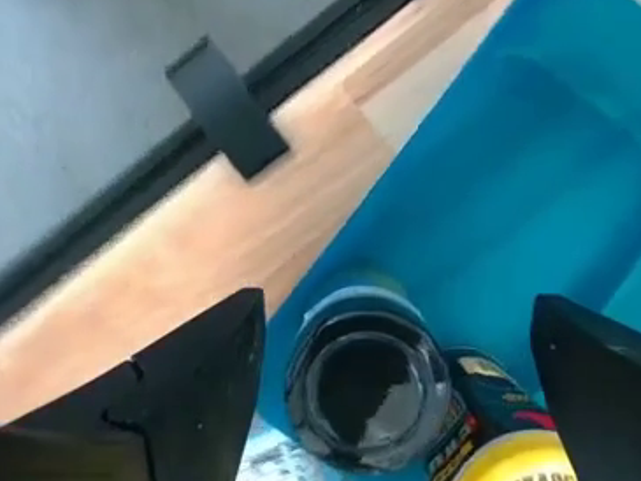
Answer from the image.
How far left or right of the fingertips is the black-lidded jar?
Answer: left by 5 mm
How far above or below the gripper's pointing line is the black-lidded jar in the wrist camera image?
Answer: down by 39 mm
How far must you still advance to be level with the black-lidded jar?
Answer: approximately 28 mm
